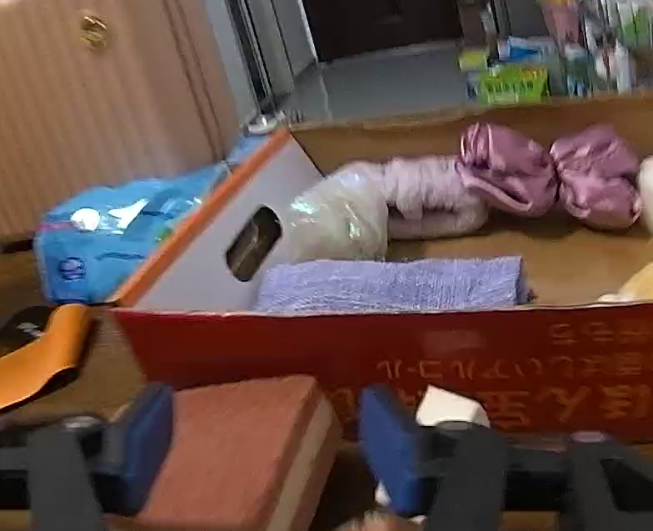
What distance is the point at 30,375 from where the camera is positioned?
1.136 feet

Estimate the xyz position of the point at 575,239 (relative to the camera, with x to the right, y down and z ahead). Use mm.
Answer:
(148, -15, 346)

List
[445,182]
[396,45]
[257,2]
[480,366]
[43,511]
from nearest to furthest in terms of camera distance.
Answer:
[43,511] → [480,366] → [445,182] → [257,2] → [396,45]

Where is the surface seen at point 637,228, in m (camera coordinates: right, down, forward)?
(0.187, -0.021, 0.338)

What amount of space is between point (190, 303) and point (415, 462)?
21.6cm

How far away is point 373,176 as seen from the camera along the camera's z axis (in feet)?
1.293

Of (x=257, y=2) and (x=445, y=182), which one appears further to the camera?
(x=257, y=2)

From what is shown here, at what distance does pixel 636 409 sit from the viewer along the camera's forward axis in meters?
0.201

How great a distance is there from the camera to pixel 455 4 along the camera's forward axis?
424.0cm

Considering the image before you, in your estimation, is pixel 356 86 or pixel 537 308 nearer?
pixel 537 308

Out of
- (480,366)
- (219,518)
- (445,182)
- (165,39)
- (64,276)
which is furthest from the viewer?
(165,39)

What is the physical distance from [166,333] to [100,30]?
29.6 cm

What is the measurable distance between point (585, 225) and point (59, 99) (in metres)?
0.408

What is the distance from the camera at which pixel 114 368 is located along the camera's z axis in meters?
0.343

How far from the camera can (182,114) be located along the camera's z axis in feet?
1.569

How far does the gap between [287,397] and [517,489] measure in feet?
0.447

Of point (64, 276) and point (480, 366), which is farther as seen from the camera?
point (64, 276)

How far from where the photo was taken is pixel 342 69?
4.376 meters

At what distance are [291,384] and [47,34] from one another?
375mm

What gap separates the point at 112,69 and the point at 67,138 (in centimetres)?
7.9

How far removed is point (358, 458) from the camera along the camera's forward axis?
24.5 centimetres

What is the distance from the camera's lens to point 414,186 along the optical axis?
0.376 meters

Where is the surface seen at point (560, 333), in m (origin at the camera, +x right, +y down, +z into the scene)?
(0.076, 0.022, 0.192)
